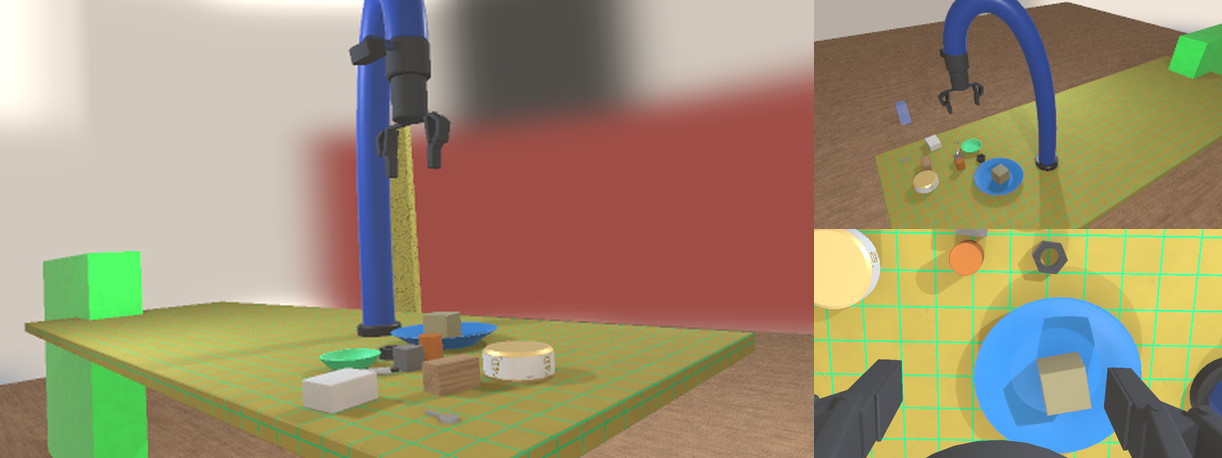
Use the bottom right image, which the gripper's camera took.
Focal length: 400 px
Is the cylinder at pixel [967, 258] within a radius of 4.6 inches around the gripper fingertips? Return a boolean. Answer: false
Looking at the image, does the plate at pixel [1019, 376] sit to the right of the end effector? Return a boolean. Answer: true
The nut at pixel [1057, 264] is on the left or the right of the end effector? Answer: right
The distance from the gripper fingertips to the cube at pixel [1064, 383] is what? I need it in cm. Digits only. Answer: 25.5
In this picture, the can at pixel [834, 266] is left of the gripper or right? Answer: left
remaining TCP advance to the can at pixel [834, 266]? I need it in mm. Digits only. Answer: 241
